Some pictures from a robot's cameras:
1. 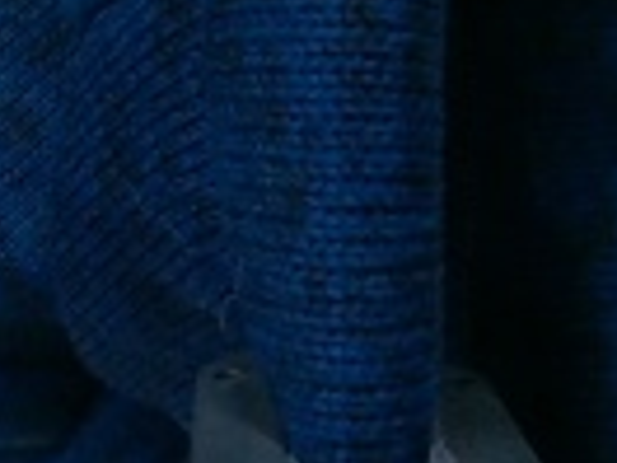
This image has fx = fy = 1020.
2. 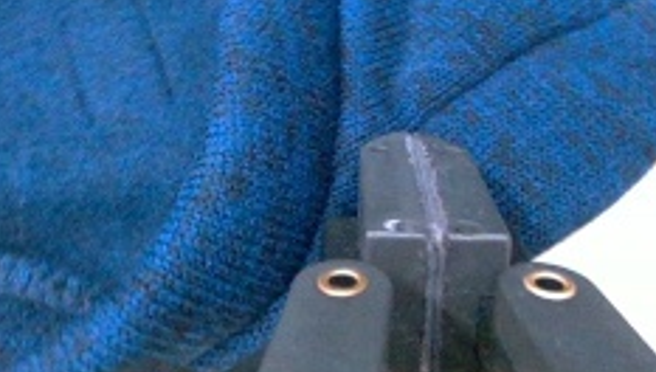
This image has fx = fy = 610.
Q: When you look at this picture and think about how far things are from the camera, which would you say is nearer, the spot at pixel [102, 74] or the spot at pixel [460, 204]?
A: spot at pixel [460, 204]
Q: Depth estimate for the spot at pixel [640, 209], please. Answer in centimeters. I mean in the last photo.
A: 11.5
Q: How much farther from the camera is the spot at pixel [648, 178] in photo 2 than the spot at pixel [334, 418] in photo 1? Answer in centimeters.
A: 3.6
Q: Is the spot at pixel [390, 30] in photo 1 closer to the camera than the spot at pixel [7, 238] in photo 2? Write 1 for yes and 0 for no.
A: 1
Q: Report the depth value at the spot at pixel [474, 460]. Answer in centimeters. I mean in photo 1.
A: 8.0
